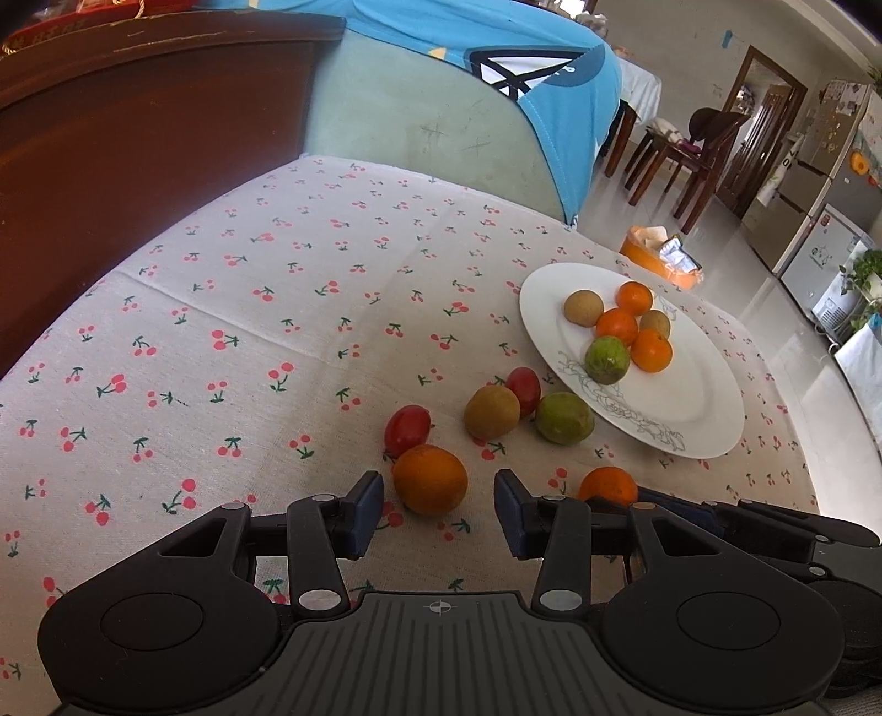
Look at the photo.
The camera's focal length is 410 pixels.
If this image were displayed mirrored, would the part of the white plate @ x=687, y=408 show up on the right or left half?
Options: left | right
left
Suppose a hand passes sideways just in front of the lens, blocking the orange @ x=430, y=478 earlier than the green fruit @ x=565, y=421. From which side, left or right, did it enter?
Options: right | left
left
